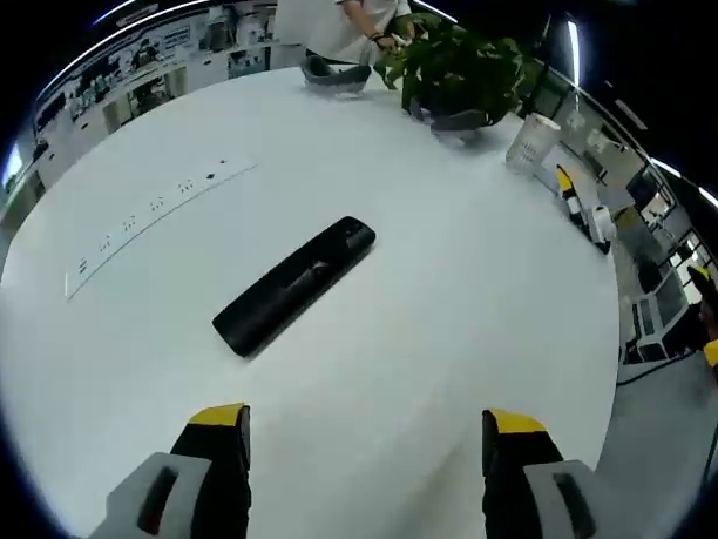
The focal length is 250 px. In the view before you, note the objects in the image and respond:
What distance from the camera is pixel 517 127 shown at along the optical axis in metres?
0.788

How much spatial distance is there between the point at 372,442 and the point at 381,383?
0.139ft

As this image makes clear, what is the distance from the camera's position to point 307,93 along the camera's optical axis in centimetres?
45.9

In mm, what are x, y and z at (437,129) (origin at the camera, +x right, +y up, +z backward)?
(144, 268, -400)

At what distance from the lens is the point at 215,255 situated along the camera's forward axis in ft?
0.627

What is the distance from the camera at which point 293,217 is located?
229 millimetres

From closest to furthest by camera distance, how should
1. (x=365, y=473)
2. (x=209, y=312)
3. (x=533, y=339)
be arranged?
(x=365, y=473) < (x=209, y=312) < (x=533, y=339)

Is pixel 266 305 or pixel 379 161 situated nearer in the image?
pixel 266 305

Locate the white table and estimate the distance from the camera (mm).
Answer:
(449, 290), 214 mm

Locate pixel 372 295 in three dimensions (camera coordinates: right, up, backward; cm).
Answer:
(1.1, -2.1, -19.7)

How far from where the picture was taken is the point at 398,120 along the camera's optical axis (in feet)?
1.396

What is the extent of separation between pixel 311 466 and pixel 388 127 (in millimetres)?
478

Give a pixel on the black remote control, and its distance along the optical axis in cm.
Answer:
(295, 287), 17.5 cm

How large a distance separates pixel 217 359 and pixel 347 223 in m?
0.154

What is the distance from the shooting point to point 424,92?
404 mm

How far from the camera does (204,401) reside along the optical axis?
12.6 cm

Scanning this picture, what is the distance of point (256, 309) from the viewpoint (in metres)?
0.159

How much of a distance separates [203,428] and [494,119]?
2.180ft

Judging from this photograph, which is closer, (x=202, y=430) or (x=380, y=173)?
(x=202, y=430)
